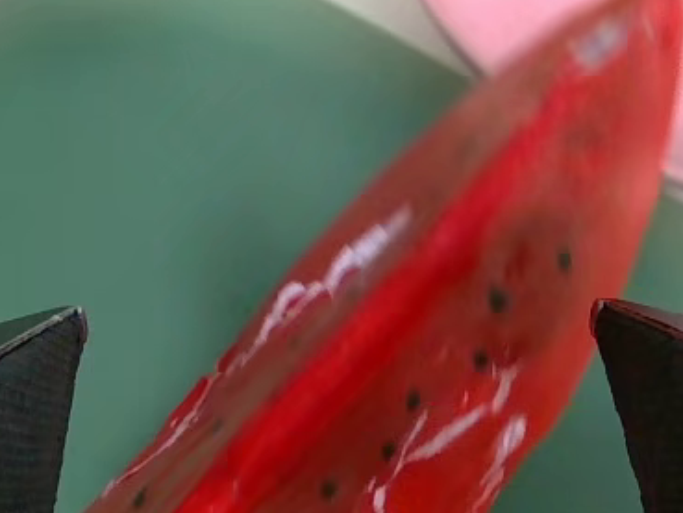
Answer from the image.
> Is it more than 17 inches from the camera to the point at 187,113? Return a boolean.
False
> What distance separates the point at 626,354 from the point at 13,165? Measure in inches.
Straight line: 6.3 inches.
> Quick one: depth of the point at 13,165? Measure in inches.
Roughly 7.5 inches from the viewpoint.
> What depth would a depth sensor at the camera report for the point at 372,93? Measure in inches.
It's roughly 7.7 inches from the lens.
